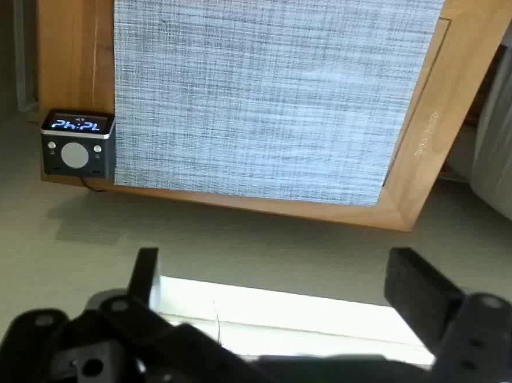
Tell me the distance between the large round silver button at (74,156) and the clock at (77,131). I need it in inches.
1.4 in.
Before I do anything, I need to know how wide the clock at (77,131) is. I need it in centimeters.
10.3 cm.
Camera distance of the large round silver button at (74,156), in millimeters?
617 mm.
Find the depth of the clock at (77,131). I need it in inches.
24.0 in.
